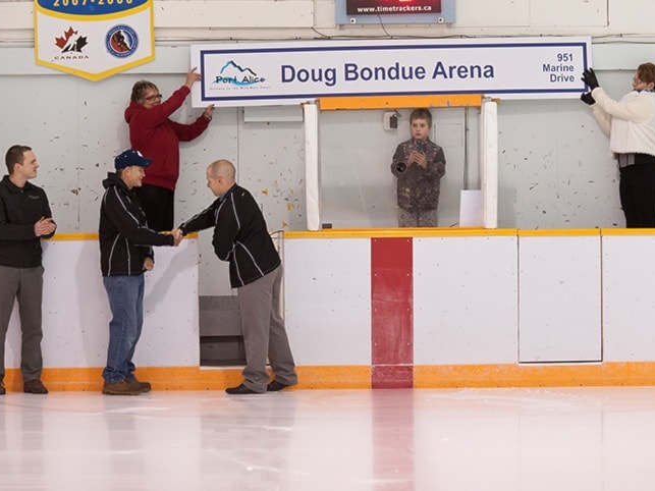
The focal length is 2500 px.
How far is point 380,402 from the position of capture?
16797 mm

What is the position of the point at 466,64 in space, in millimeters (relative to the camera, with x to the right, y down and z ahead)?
(1171, -1529, 21156)

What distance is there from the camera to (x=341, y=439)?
540 inches

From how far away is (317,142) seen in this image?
1902cm

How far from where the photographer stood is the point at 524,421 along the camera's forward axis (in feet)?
49.4

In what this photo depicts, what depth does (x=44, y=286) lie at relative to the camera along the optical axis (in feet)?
60.0

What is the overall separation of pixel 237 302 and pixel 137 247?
361 cm

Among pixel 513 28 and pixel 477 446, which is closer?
pixel 477 446

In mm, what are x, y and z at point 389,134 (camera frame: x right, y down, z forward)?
(511, -909, 20578)

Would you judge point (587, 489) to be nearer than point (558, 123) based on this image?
Yes

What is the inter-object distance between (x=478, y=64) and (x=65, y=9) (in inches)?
140

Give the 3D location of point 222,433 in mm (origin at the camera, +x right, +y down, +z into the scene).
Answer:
(-596, 1067, 14203)

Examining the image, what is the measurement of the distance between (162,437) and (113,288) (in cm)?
361

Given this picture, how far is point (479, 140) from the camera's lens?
19453 mm

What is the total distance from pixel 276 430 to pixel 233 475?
2.65m

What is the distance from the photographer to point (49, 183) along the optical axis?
21.5 metres

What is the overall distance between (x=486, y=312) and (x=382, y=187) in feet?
7.53

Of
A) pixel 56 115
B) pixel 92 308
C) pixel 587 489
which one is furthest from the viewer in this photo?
pixel 56 115

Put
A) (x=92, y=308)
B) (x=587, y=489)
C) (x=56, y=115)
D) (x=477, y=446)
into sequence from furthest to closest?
(x=56, y=115)
(x=92, y=308)
(x=477, y=446)
(x=587, y=489)

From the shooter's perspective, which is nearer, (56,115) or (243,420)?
(243,420)

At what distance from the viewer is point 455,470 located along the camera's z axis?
11.9 m

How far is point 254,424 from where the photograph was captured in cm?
1482

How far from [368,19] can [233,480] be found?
1023cm
